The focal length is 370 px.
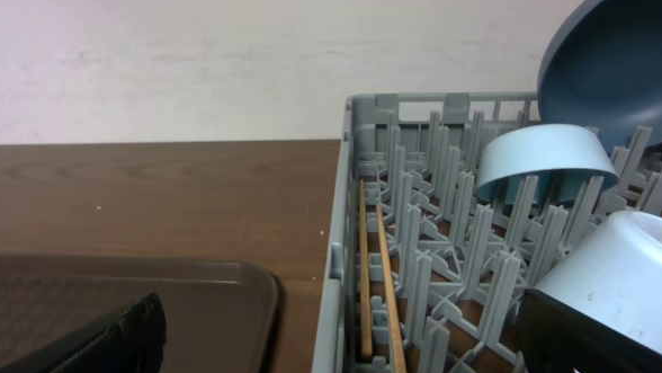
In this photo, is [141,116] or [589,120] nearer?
[589,120]

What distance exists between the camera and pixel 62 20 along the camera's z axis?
1.794ft

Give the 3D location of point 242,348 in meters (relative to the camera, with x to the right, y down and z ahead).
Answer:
(-0.067, 0.124, 0.277)

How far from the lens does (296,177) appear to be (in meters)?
0.510

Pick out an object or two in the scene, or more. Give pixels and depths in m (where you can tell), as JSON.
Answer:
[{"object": "light-blue bowl", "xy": [538, 158], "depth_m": 0.299}, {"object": "dark-blue bowl", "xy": [627, 56], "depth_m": 0.378}, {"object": "grey dishwasher rack", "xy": [347, 214]}]

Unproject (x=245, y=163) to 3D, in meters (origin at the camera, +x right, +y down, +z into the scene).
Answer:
(-0.127, -0.034, 0.550)

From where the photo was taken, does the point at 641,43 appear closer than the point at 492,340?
No

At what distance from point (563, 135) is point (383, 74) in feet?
1.022

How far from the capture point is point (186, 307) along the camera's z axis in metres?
0.314

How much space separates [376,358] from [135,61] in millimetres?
560

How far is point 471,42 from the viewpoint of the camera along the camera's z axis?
0.534m

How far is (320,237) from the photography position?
1.297 ft

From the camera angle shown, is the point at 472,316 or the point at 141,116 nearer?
the point at 472,316

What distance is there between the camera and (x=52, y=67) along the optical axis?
22.85 inches

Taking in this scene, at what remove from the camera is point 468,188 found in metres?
0.321

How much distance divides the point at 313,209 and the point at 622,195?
0.343m

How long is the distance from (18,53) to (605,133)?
0.832 metres

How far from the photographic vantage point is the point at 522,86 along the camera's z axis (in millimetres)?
561
